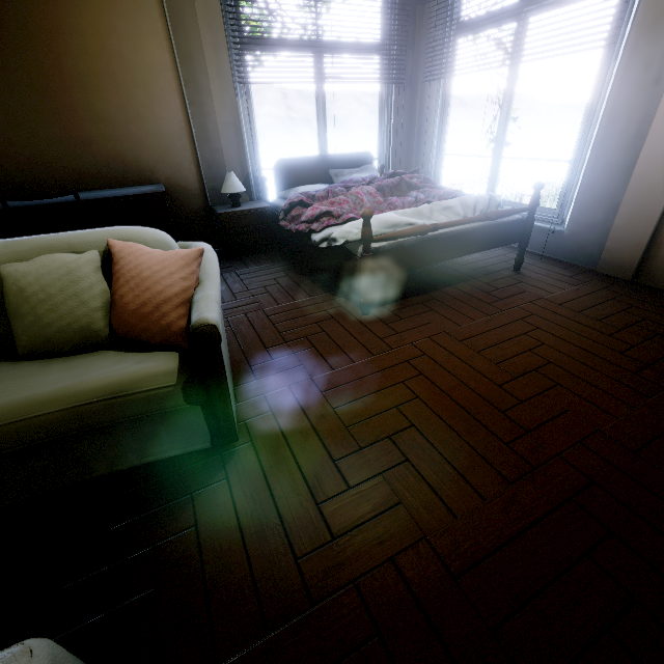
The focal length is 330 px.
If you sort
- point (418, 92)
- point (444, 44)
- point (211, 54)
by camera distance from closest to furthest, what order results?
1. point (211, 54)
2. point (444, 44)
3. point (418, 92)

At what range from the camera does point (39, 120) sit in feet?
9.73

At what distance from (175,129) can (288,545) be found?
3.91 meters

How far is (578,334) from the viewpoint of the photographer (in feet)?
7.16

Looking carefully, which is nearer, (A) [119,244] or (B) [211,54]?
(A) [119,244]

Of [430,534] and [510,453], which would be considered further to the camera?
[510,453]

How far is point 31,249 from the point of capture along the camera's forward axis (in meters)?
1.38

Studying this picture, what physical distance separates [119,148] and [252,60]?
61.9 inches

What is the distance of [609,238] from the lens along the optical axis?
9.47 ft

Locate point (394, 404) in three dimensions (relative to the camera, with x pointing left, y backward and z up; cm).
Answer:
(-32, -171, -37)

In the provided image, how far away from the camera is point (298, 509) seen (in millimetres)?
1262

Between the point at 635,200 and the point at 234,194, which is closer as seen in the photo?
the point at 635,200

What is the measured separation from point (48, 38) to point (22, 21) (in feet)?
0.55

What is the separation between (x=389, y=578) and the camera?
1059mm

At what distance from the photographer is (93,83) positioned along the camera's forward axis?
3010 millimetres

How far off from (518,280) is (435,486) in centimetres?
231

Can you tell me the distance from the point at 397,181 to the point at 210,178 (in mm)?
2102

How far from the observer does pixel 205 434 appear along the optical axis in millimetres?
1407

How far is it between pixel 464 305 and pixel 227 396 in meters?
1.98

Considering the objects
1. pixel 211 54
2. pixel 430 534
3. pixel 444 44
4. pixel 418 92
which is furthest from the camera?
pixel 418 92

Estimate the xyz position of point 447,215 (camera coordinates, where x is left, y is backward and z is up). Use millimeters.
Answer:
(-934, -2682, 943)

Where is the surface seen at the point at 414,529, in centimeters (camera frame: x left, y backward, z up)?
(-29, -118, -70)

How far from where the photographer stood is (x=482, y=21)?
3412 mm
